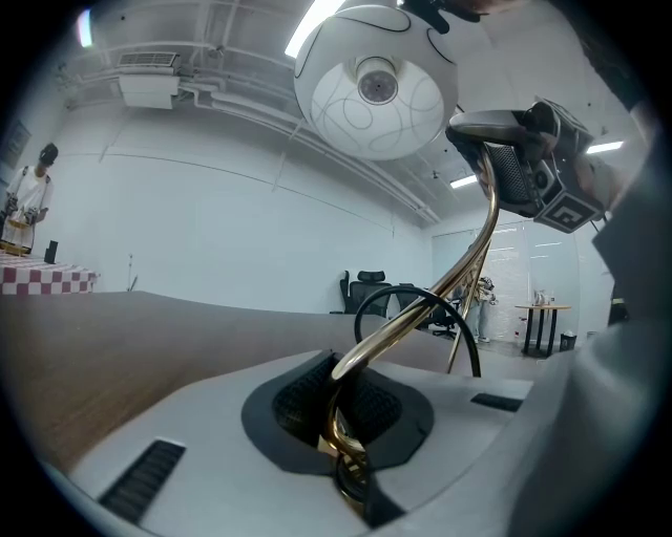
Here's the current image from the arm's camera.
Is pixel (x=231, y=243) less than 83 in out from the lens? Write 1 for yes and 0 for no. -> 1
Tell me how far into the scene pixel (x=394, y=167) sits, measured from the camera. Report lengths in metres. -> Around 2.998 m.
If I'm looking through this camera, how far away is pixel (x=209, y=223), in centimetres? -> Estimated at 144.2 cm.
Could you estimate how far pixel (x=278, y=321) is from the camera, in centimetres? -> The camera is 50.3 cm from pixel (x=278, y=321).
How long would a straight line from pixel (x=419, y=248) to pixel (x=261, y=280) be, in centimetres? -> Close to 361.1 cm.
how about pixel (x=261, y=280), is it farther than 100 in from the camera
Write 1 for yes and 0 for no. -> 0
